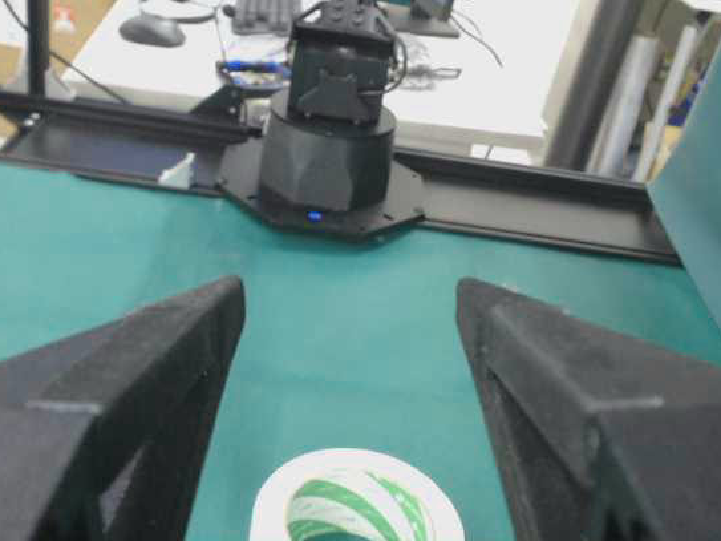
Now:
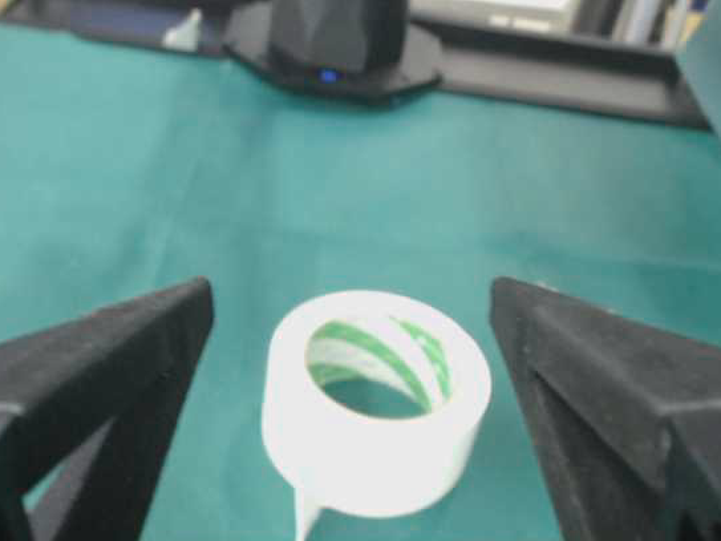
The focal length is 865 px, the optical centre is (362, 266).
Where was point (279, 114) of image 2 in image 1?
[267, 254]
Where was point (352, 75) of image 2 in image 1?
[338, 215]
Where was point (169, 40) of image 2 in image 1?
[164, 179]
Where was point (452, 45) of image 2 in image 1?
[432, 180]
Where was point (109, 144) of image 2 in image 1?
[103, 285]
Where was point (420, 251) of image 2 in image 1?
[401, 395]
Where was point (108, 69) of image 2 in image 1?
[104, 208]
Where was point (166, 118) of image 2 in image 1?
[159, 259]
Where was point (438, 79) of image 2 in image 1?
[420, 216]
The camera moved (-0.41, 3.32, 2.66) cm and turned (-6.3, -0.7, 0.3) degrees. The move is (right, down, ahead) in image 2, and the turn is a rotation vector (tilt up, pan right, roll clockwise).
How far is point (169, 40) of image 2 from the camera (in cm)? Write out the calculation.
Same point in image 1: (164, 179)
Lens distortion: small
Without the rotation = (164, 179) rotated by (6.3, 0.7, -0.3) degrees = (171, 83)
Disparity in y = 83 − 40 = 43 px
Pixels from centre = 83 − 266 = -183 px
Depth = (focal length × move down − pixels from centre × move ahead) / disparity = (865 × 3.32 − (-183) × 2.66) / 43 = (2871.8 − (-486.78)) / 43 = 3358.58 / 43 = 78.1 cm
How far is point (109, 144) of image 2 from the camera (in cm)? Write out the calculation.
Same point in image 1: (103, 285)
Lens distortion: small
Without the rotation = (103, 285) rotated by (6.3, 0.7, -0.3) degrees = (113, 191)
Disparity in y = 191 − 144 = 47 px
Pixels from centre = 191 − 266 = -75 px
Depth = (focal length × move down − pixels from centre × move ahead) / disparity = (865 × 3.32 − (-75) × 2.66) / 47 = (2871.8 − (-199.5)) / 47 = 3071.3 / 47 = 65.3 cm
